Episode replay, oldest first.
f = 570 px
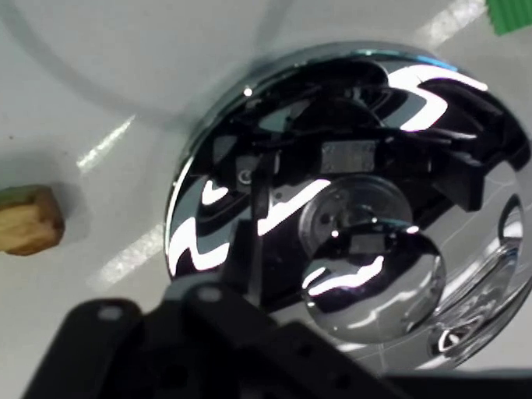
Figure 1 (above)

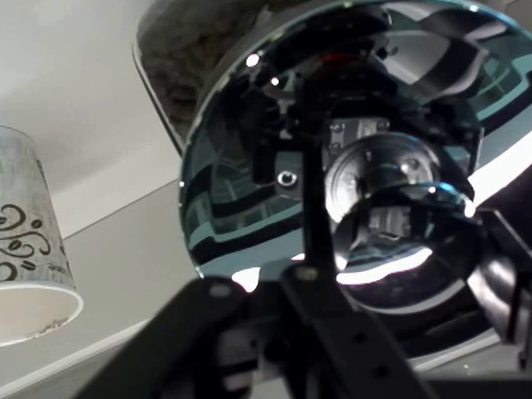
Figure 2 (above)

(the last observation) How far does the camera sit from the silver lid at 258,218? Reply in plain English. Its depth is about 193 mm.
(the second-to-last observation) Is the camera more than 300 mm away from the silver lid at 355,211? no
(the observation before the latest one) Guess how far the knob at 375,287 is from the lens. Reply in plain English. Depth: 188 mm.
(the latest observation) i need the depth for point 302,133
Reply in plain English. Estimated at 175 mm.
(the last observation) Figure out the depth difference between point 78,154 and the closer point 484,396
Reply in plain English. My estimate is 314 mm.
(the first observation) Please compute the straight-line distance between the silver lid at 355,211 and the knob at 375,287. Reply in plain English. Close to 27 mm.
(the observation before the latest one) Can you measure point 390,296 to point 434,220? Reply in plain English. 30 mm or so.
